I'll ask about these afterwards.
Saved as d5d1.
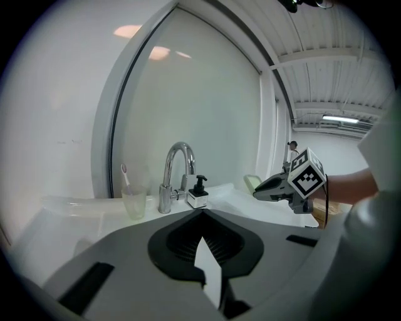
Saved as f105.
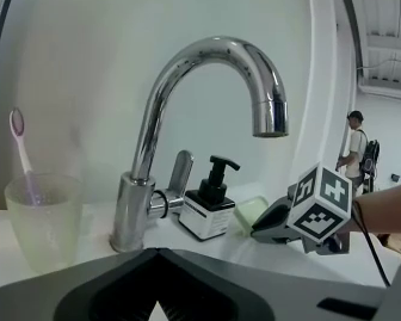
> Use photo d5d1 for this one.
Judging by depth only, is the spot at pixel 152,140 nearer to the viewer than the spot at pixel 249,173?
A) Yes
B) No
A
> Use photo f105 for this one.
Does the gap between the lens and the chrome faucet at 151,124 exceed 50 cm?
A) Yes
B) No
B
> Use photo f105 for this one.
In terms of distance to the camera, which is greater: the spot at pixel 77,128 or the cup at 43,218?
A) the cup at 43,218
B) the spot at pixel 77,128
B
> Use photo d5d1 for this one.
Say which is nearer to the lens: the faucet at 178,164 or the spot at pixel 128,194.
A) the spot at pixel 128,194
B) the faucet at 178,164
A
